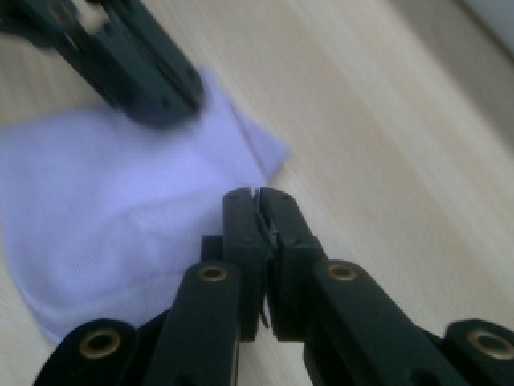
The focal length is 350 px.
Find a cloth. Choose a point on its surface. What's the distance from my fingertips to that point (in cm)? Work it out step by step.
Where the fingertips would meet: at (250, 213), depth ≈ 11.2 cm
Cloth: at (111, 185), depth ≈ 13.2 cm
Ahead = object depth - fingertip depth = 13.2 - 11.2 = 2.0 cm
Right of the fingertips ≈ -5.1 cm
Down from the fingertips ≈ -0.9 cm
Total distance = sqrt(ahead^2 + right^2 + down^2) = sqrt(2.0^2 + (-5.1)^2 + (-0.9)^2) = 5.6 cm
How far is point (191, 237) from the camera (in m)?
0.106
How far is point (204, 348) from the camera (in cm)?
5.0
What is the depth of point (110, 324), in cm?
6.0
